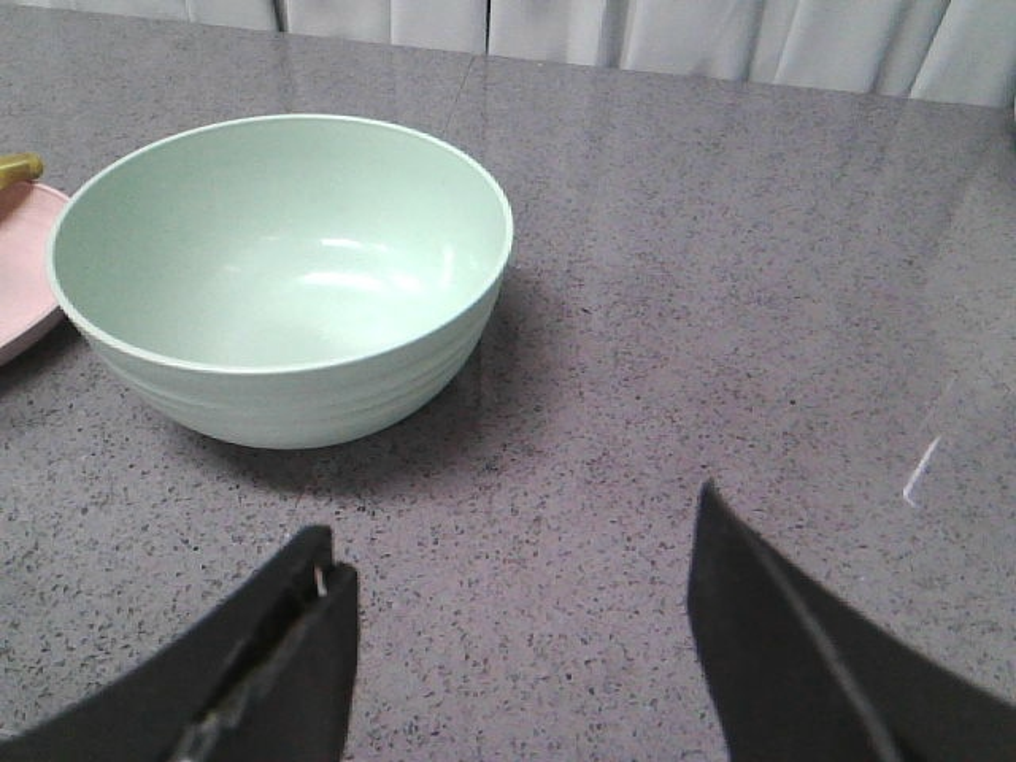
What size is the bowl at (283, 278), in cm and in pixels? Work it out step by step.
Real size: about 17.3 cm
Opposite edges: (51, 281), (499, 281)
Size in the image = 499 - 51 = 448 px
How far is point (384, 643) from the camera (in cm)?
30.8
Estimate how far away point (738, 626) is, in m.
0.094
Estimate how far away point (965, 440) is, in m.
0.405
